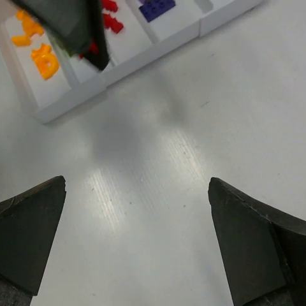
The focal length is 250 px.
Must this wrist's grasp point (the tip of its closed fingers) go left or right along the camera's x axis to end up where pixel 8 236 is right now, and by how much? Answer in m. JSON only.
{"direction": "left", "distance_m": 0.042}

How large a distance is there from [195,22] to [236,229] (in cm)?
37.0

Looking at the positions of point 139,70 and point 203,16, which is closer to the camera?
point 203,16

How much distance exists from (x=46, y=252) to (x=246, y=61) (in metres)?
0.396

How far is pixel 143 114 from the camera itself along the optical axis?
40.4 cm

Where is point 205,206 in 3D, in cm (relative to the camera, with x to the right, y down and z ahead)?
(7.4, 7.6, 35.6)

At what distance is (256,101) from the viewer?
38.3cm

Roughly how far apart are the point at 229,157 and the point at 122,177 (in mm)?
162

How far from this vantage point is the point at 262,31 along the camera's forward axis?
411 millimetres

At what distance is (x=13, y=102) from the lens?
448 millimetres

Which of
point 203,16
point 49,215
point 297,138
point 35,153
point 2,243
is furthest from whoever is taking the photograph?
point 35,153

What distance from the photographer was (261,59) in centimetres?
39.9

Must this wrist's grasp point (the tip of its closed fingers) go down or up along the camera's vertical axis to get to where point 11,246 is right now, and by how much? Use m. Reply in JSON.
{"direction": "down", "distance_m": 0.017}

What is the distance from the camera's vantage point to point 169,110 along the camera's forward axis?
1.311ft

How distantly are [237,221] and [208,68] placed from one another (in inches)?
13.76

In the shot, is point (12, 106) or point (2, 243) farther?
point (12, 106)

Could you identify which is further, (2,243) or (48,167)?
(48,167)

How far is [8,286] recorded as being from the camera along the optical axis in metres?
0.088

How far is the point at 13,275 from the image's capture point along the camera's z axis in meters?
0.092

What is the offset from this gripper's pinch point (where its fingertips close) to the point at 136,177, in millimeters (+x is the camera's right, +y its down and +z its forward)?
(-16, 20, 231)

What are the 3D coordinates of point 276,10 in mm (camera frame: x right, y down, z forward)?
(205, -236, 416)

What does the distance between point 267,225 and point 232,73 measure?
0.365 m

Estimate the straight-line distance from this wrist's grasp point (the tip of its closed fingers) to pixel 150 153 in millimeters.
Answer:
238

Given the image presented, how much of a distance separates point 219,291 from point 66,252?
0.727ft

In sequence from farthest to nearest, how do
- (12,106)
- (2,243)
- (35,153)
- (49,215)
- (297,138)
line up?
(12,106), (35,153), (297,138), (49,215), (2,243)

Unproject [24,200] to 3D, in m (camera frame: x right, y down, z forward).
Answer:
(-0.053, 0.020, 0.102)

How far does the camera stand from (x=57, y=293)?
1.163ft
